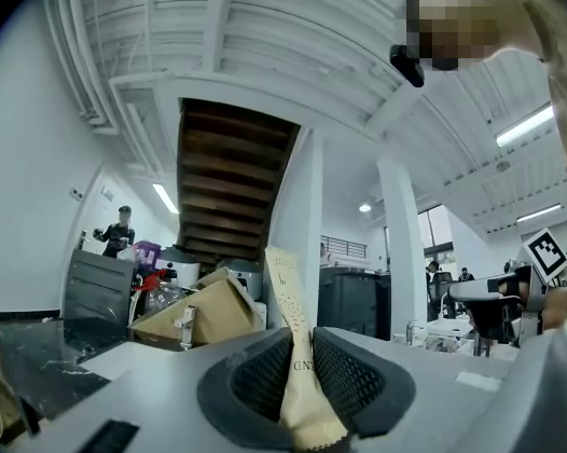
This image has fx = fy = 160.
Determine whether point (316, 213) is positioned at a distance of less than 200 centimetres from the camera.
yes

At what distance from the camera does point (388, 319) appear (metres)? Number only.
1.238

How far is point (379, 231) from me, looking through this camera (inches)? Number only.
230.3

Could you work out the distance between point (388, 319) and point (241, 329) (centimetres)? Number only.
143.3

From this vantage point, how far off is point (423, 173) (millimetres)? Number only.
1915

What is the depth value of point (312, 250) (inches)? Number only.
43.9

